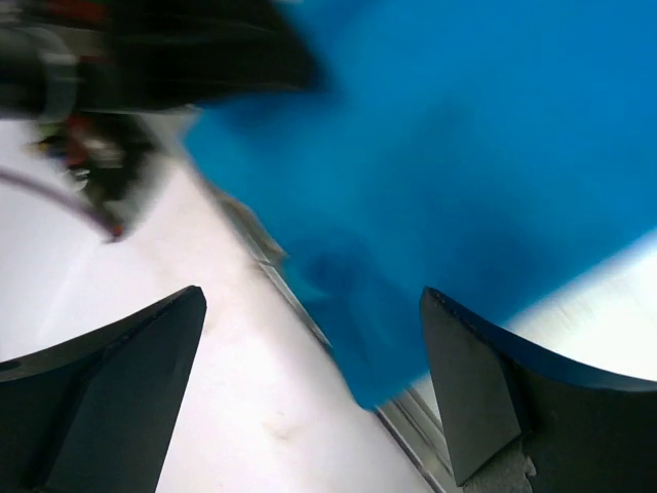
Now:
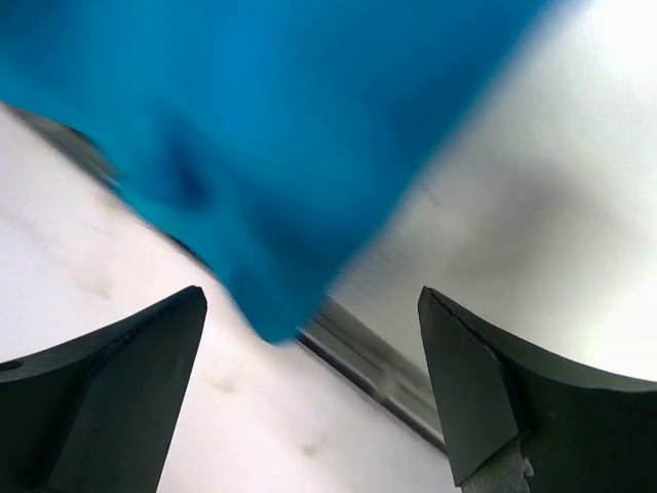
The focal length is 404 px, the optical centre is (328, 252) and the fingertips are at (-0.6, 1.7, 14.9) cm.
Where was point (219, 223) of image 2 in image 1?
[349, 303]
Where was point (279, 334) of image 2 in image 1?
[369, 401]
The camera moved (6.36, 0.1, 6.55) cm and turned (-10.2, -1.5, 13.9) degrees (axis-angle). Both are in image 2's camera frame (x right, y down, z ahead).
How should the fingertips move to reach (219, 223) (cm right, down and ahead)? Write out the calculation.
Match in image 1: (349, 303)
Lens distortion: small
With the camera's turn undone = (349, 303) rotated by (10.2, 1.5, -13.9) degrees = (362, 224)
Disparity in x = 362 − 219 = 143 px
Pixels from centre = 362 − 328 = 34 px
Depth = (focal length × move right − pixels from centre × move ahead) / disparity = (404 × 6.36 − 34 × 6.55) / 143 = (2569.44 − 222.7) / 143 = 2346.74 / 143 = 16.4 cm
Right of the camera = (x − centre x) × depth / focal length = (219 − 328) × 16.4 / 404 = -4.4 cm
Down from the camera = (y − centre y) × depth / focal length = (223 − 252) × 16.4 / 404 = -1.2 cm
Offset = (right, down, depth) − fingertips = (-4.4, -1.2, 16.4) − (-0.6, 1.7, 14.9) = (-3.8, -2.9, 1.5) cm
Would the fingertips close on that exact spot? no
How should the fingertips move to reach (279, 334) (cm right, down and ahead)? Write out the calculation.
Match in image 1: (369, 401)
Lens distortion: small
With the camera's turn undone = (369, 401) rotated by (10.2, 1.5, -13.9) degrees = (402, 310)
Disparity in x = 402 − 279 = 123 px
Pixels from centre = 402 − 328 = 74 px
Depth = (focal length × move right − pixels from centre × move ahead) / disparity = (404 × 6.36 − 74 × 6.55) / 123 = (2569.44 − 484.7) / 123 = 2084.74 / 123 = 16.9 cm
Right of the camera = (x − centre x) × depth / focal length = (279 − 328) × 16.9 / 404 = -2.0 cm
Down from the camera = (y − centre y) × depth / focal length = (334 − 252) × 16.9 / 404 = 3.4 cm
Offset = (right, down, depth) − fingertips = (-2.0, 3.4, 16.9) − (-0.6, 1.7, 14.9) = (-1.4, 1.7, 2.0) cm
Would the fingertips close on that exact spot? no
